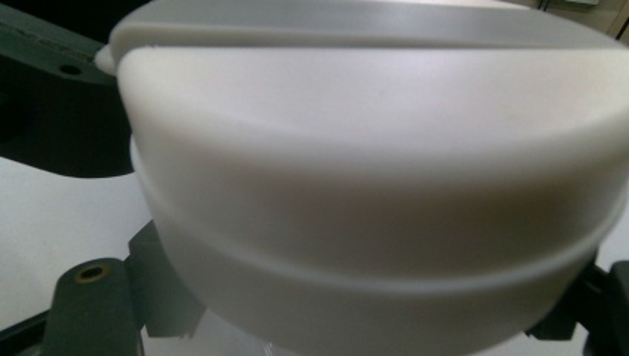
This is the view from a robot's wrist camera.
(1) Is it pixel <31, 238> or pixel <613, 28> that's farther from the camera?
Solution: Pixel <613, 28>
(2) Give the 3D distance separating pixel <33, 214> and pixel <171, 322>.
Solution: ~159 mm
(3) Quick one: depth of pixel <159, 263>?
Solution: ~70 mm
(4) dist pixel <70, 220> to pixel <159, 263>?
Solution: ~141 mm
